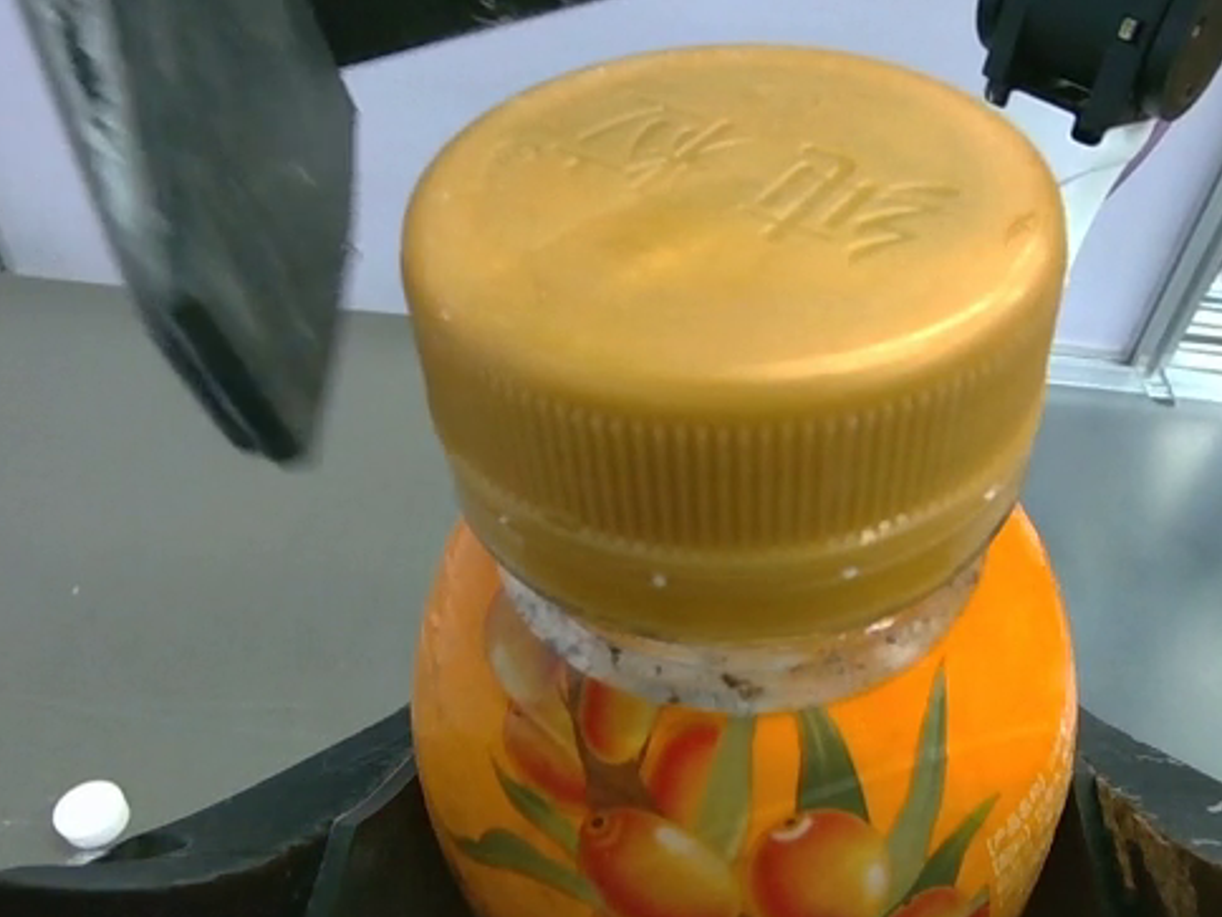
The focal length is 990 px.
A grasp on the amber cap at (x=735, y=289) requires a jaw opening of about 3.8 cm.
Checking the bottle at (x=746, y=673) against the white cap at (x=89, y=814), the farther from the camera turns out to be the white cap.
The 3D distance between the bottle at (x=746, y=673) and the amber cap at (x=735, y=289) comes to 2.8 cm.
